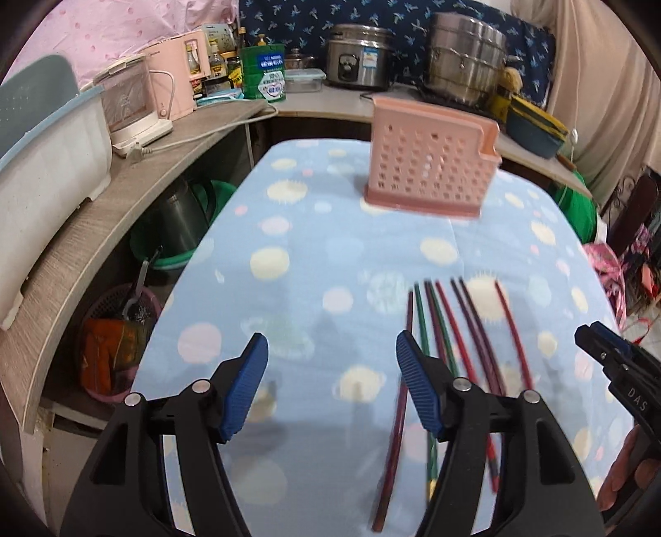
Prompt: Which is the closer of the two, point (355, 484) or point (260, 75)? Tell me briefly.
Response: Between point (355, 484) and point (260, 75), the one more in the foreground is point (355, 484).

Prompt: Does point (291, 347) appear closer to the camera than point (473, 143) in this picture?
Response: yes

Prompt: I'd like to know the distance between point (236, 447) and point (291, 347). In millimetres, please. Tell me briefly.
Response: From point (236, 447) to point (291, 347) it is 107 mm.

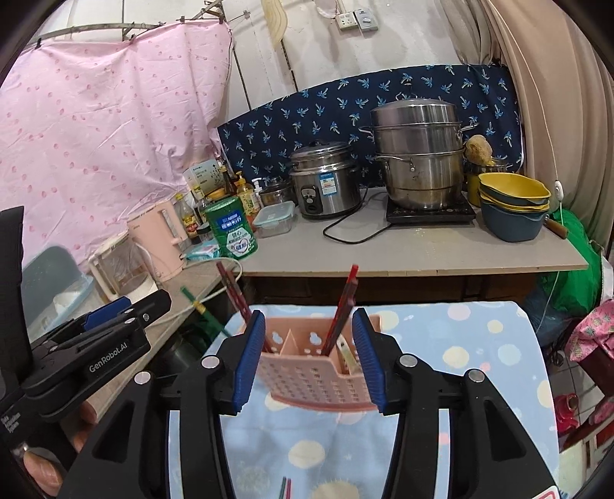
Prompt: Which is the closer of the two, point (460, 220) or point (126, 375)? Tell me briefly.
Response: Between point (460, 220) and point (126, 375), the one more in the foreground is point (126, 375).

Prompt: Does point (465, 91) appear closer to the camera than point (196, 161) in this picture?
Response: yes

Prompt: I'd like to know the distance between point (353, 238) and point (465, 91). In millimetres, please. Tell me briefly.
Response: From point (353, 238) to point (465, 91) it is 800 mm.

